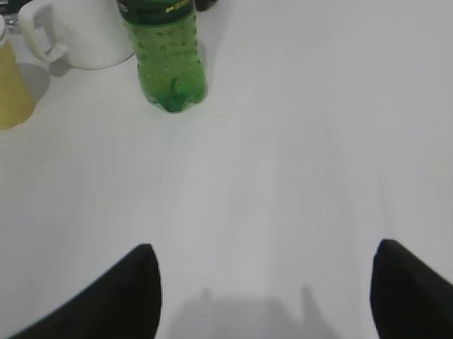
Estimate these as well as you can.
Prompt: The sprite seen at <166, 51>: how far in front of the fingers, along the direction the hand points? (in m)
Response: About 0.21 metres

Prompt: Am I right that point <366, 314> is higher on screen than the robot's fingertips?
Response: No

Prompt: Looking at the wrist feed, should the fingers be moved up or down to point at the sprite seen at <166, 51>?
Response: Up

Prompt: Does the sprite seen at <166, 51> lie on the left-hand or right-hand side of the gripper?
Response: Left

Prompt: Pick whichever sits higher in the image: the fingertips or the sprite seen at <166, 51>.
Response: The sprite seen at <166, 51>

